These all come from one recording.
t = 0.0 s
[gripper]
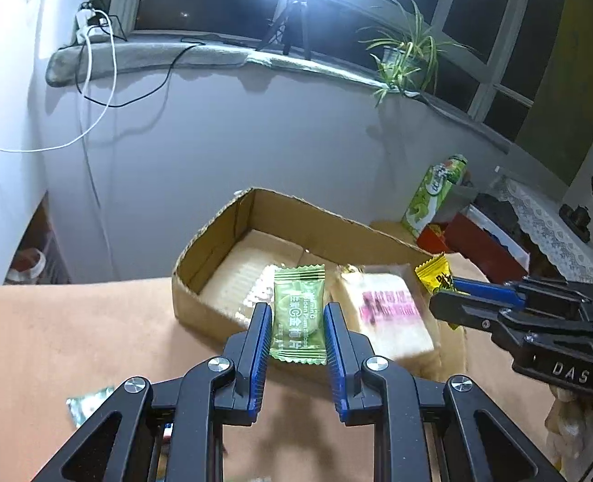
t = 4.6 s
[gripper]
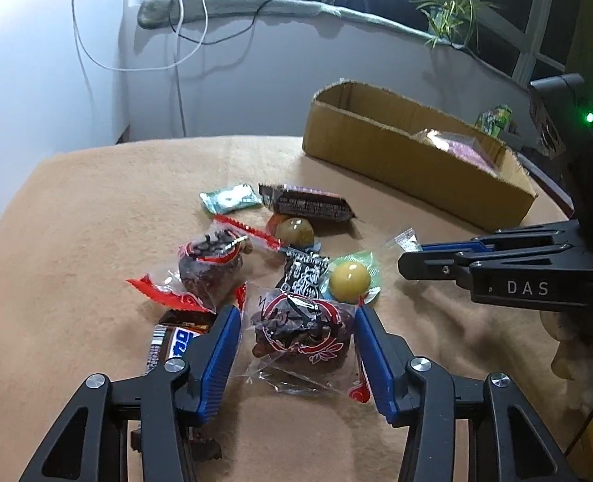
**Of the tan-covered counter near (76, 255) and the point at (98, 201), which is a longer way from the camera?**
point at (98, 201)

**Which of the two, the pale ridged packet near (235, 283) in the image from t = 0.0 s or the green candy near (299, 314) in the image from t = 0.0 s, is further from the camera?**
pale ridged packet

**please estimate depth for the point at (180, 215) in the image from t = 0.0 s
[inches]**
26.1

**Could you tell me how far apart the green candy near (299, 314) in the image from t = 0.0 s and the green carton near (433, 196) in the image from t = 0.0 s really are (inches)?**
34.6

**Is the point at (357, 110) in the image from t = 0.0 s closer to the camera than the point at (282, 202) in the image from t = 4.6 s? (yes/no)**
No.

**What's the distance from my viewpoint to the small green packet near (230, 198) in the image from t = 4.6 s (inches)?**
8.5

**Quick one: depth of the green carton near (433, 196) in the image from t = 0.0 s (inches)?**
33.3

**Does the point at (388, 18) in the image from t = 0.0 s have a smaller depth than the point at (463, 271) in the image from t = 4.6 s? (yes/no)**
No.

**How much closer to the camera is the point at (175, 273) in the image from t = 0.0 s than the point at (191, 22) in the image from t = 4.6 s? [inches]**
10.1

